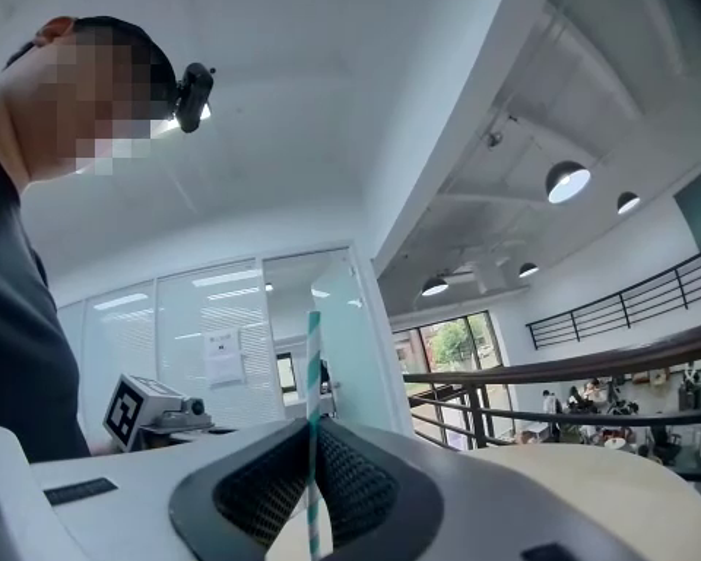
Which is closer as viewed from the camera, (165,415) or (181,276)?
(165,415)

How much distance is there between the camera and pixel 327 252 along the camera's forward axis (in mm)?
2159

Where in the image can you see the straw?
[314,367]

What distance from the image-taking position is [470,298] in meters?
5.589

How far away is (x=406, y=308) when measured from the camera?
4.746 meters

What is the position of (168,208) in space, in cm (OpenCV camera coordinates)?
(-206.5, -90.4, 201.3)

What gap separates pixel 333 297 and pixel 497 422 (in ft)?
20.694

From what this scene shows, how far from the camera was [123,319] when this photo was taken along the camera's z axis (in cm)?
146.8

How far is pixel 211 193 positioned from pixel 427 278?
14.587ft

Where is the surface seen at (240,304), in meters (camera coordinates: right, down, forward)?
(-0.963, 0.202, 1.770)

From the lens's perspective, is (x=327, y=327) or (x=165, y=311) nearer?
(x=165, y=311)

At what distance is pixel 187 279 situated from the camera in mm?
1751

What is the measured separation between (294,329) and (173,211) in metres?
2.976

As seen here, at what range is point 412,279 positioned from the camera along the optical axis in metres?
4.947

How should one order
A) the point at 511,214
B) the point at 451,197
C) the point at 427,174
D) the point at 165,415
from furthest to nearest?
the point at 511,214 > the point at 451,197 > the point at 427,174 > the point at 165,415

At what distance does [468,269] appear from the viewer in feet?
14.232

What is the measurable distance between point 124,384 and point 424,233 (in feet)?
15.877

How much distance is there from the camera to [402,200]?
155.7 centimetres
